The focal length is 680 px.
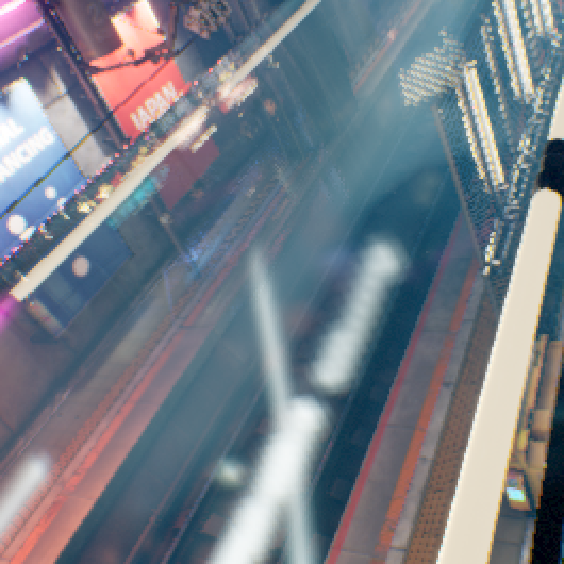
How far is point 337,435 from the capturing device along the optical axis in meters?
12.1

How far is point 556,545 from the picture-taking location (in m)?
1.03

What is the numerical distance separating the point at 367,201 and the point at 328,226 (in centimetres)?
123

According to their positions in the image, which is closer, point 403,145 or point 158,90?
point 158,90

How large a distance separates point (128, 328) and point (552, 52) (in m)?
10.8

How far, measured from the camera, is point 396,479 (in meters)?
9.83

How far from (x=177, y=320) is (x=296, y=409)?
351cm

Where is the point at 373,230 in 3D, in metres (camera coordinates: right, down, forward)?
(2.35, -1.36, 17.09)

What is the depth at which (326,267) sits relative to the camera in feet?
55.0

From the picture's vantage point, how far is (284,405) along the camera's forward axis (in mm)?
13696

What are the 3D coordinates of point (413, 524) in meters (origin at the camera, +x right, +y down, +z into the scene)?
(1.76, 3.13, 9.20)

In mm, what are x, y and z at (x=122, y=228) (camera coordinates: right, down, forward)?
(-3685, -1325, 16104)

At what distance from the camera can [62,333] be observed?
13.9 metres

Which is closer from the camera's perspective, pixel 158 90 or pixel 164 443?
pixel 164 443

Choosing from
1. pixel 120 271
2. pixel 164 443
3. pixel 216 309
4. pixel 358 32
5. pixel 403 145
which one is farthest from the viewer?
pixel 358 32

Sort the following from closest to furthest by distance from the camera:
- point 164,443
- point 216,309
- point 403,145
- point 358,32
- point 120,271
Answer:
1. point 164,443
2. point 216,309
3. point 120,271
4. point 403,145
5. point 358,32

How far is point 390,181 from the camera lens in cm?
1873

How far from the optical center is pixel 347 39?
2379 cm

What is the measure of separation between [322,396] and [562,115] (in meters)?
11.7

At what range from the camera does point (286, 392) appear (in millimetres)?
13813

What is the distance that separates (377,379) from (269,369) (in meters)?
2.59

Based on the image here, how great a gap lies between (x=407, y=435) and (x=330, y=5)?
1737cm

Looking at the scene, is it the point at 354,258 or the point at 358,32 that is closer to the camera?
the point at 354,258
